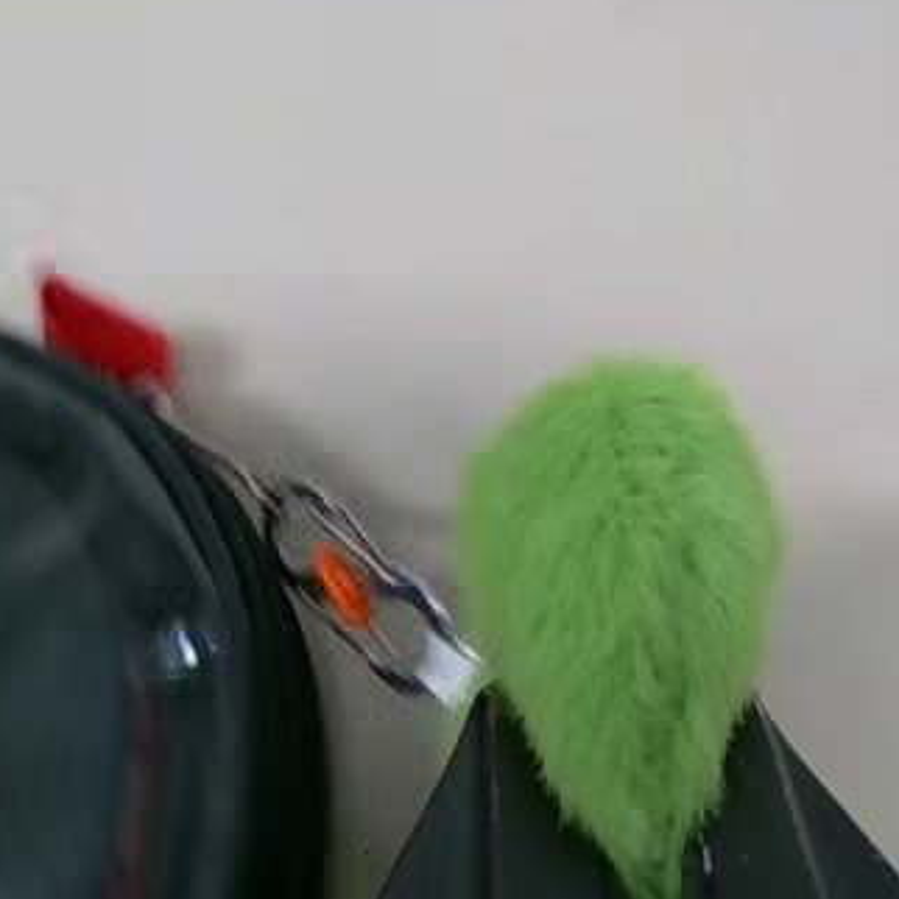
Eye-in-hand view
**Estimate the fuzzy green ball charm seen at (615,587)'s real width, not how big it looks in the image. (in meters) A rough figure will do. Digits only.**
0.02

